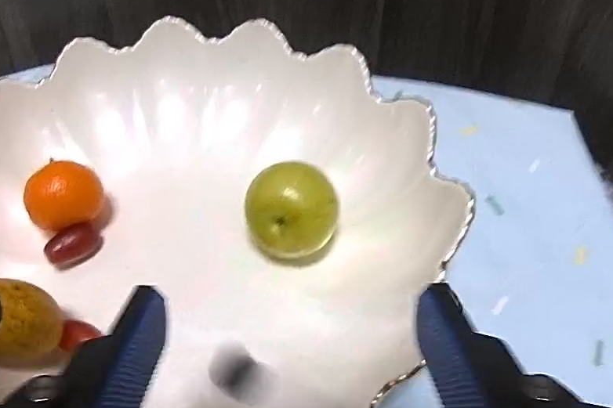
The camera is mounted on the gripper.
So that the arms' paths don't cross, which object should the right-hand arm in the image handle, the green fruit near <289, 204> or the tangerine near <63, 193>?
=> the green fruit
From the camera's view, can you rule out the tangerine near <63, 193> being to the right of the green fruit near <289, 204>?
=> yes
